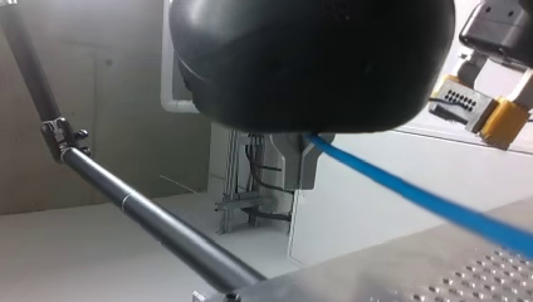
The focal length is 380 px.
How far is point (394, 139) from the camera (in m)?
1.359
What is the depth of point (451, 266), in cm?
28.7
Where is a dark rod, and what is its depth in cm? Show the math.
Pixel: (20, 34)
Opposite edges: (19, 66), (38, 59)
Span in pixels = √((38 - 19)² + (66 - 59)²) = 20 px
Real span ≈ 2.9 cm
Distance from the camera = focal length × real span / span in pixels = 380 × 2.9 / 20 = 55.1 cm
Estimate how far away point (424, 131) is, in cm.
127.8
